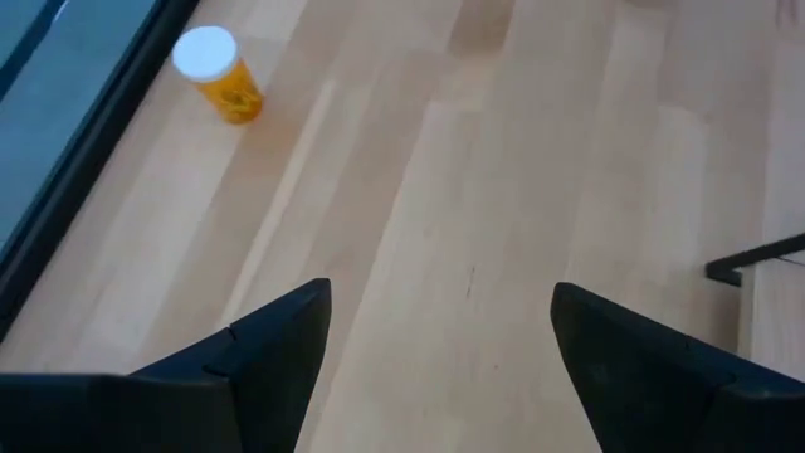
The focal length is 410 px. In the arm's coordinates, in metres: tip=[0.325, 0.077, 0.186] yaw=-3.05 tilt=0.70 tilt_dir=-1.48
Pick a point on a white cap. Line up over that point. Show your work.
White cap: pixel (205, 49)
Going straight down, the gripper lands at: (420, 350)
Gap right in the picture ≈ -0.155 m
Gap up in the picture ≈ 0.202 m
Picture right, in the arm's axes = (cos(yaw), sin(yaw)) = (cos(-3.05), sin(-3.05)) = (-0.996, -0.091)
Picture up, in the arm's axes = (-sin(yaw), cos(yaw)) = (0.091, -0.996)
Move = gap right * picture right + gap up * picture up = -0.155 * (-0.996, -0.091) + 0.202 * (0.091, -0.996) = (0.173, -0.187) m
Goal = tip + move = (0.325, 0.077) + (0.173, -0.187) = (0.498, -0.110) m
Distance to move = sqrt(0.173^2 + (-0.187)^2) = 0.255 m
Lined up before the move (within 0.02 m)? 0.255 >= 0.02, so no
